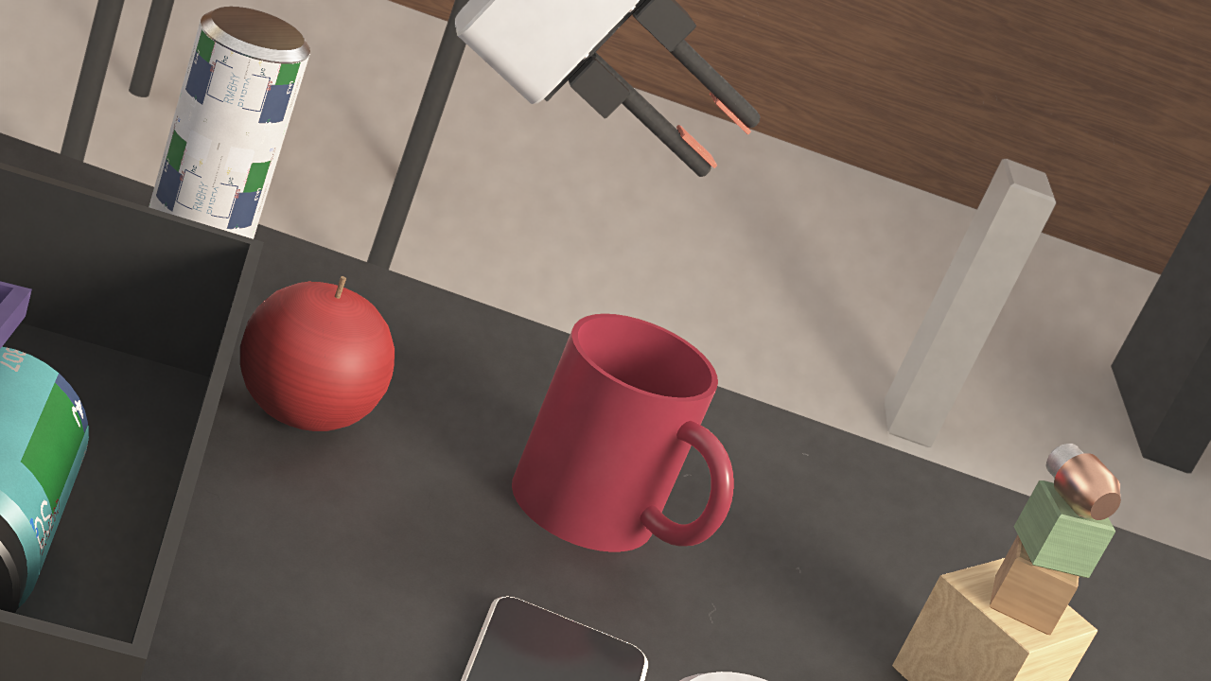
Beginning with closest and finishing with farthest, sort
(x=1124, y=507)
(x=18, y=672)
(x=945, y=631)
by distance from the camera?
(x=18, y=672)
(x=945, y=631)
(x=1124, y=507)

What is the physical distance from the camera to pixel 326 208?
2595 millimetres

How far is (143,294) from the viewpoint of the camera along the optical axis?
88.8 centimetres

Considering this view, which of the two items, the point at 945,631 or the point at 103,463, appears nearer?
the point at 103,463

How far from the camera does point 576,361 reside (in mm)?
878

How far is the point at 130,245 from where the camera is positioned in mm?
876

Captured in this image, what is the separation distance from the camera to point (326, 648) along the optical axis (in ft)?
2.55

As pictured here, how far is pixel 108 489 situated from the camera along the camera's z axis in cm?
81.0

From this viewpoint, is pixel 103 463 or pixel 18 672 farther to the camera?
pixel 103 463

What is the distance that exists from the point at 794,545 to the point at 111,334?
0.34 meters

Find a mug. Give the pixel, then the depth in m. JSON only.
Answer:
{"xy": [622, 438], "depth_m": 0.875}

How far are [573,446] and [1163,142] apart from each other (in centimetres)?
273.7

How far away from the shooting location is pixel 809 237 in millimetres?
3095

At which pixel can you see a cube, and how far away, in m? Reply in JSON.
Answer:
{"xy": [1061, 533], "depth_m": 0.849}

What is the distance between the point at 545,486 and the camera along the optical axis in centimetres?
89.9

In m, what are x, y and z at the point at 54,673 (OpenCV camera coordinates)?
(-0.173, 0.105, 0.622)

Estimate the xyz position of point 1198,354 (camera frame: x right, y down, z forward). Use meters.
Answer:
(0.824, 0.019, 2.748)

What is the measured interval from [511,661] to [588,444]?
0.400 feet

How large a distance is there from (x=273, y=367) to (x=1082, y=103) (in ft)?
8.94
